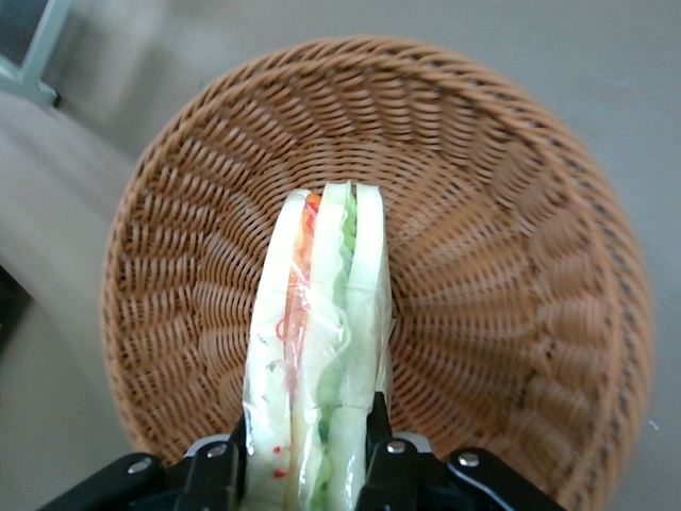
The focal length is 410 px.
How far back from the lens is the sandwich at (319, 351)? -> It's 0.146 m away.
If you stretched a string from the sandwich at (319, 351) straight to the spot at (403, 248), how long would it be? -> My estimate is 0.118 m.
What's the depth of the spot at (546, 28) in this frame? -> I'd say 0.234 m.
What distance is the spot at (503, 428) from the camera at? -> About 0.227 m from the camera.
Compute the depth of the spot at (403, 248) in camera coordinates. -> Depth: 0.248 m.
From where this photo was taken, how far away is the spot at (455, 421)? -> 0.241 m, roughly.
how far apart the spot at (503, 428) and the spot at (455, 421) -> It's about 0.027 m.
